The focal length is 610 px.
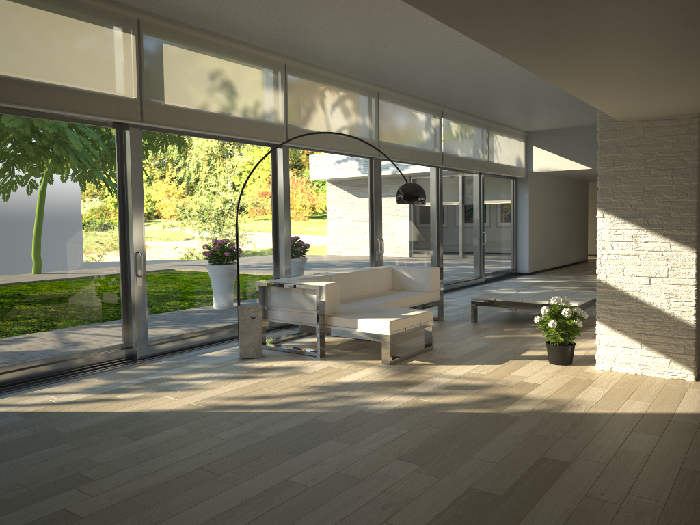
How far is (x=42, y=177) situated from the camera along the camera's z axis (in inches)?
189

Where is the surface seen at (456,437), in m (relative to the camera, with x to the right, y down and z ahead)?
(0.59, 1.02, 3.39)

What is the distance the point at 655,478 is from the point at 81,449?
292 cm

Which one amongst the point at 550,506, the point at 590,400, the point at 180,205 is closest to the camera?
the point at 550,506

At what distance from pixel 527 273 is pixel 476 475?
1065 cm

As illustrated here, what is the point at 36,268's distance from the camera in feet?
15.7

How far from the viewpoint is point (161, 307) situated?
5.64 metres

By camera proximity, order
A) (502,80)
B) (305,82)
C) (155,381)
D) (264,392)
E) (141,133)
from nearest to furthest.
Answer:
1. (264,392)
2. (155,381)
3. (141,133)
4. (305,82)
5. (502,80)

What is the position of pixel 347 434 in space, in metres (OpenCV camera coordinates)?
(-0.01, 1.03, 3.46)

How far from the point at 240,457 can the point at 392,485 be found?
84 centimetres

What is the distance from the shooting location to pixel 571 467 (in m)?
2.96

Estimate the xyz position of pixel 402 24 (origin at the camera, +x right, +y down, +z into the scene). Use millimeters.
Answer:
(496, -2158, 5677)

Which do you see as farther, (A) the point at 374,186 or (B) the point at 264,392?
(A) the point at 374,186

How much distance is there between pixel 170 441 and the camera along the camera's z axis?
11.1 feet

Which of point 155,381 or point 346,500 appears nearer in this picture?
point 346,500

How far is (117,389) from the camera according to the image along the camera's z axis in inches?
176

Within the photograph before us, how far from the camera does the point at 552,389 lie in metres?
4.30

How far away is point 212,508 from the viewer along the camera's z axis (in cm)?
258

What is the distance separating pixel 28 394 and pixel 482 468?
10.8 ft

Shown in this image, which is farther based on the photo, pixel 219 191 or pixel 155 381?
pixel 219 191

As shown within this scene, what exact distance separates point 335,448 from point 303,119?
15.0ft

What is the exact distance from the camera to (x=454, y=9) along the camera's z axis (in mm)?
2129

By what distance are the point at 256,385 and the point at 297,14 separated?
3224 mm
